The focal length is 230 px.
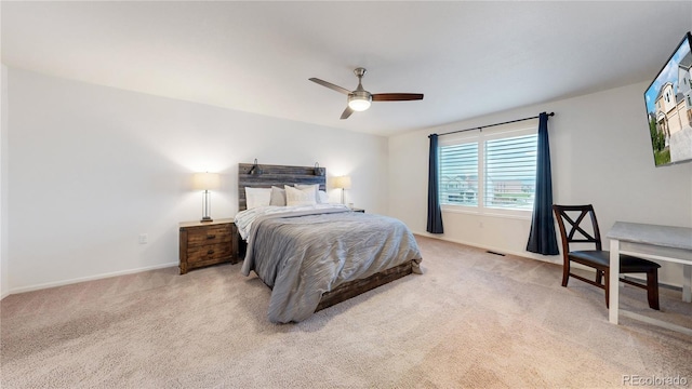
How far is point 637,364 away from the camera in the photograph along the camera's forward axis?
1543 mm

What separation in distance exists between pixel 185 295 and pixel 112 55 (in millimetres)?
2521

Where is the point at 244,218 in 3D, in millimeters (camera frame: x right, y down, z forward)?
(-1454, 350, 3359)

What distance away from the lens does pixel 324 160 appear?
16.5 feet

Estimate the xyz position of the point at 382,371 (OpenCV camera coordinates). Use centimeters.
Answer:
(24, 115, 152)

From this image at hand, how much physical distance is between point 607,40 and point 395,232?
2.61m

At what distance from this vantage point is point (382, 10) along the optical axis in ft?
5.56

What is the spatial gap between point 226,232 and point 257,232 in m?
0.89

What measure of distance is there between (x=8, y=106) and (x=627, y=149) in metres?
7.25

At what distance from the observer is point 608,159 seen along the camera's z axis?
3111 millimetres

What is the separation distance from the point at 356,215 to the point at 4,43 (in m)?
3.84

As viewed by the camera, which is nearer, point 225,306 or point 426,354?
point 426,354

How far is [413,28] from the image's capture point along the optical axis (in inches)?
74.4

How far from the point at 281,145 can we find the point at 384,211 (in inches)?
123

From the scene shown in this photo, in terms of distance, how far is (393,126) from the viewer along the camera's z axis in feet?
16.6

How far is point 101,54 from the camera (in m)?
2.26

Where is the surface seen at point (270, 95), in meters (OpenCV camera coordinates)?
(-1.05, -1.39, 3.28)

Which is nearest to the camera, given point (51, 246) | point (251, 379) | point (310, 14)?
point (251, 379)

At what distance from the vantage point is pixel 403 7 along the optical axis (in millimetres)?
1663

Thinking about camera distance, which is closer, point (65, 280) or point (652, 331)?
point (652, 331)

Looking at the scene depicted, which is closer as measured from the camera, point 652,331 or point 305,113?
point 652,331

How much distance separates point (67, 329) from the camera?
1.92 metres

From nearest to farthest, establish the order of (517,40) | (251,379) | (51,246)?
1. (251,379)
2. (517,40)
3. (51,246)
